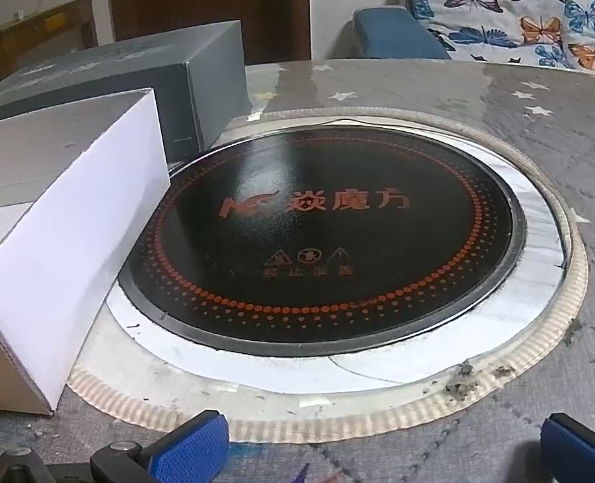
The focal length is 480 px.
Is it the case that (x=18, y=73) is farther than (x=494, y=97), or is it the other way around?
(x=18, y=73)

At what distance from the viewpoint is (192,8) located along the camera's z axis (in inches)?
82.98

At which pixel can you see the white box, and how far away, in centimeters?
(13,268), 15.1 centimeters

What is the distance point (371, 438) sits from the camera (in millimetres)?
147

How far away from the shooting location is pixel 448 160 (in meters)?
0.319

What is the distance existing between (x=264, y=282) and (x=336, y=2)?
76.53 inches

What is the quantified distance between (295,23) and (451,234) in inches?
74.75

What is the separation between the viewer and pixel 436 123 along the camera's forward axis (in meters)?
0.367

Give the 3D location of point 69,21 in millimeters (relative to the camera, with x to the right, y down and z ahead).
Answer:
(-949, -898, 1657)

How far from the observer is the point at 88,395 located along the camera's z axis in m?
0.176

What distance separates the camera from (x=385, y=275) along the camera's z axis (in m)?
0.222

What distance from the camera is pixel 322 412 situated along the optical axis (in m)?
0.160

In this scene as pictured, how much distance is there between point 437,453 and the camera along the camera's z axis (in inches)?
5.47

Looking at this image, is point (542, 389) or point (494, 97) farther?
point (494, 97)

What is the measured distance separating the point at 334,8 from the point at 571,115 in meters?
1.740

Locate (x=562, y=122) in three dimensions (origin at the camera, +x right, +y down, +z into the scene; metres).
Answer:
(0.223, -0.110, 0.364)

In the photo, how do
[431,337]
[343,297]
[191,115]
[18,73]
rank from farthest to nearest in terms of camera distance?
[18,73]
[191,115]
[343,297]
[431,337]

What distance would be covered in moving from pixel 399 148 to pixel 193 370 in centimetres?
22.2
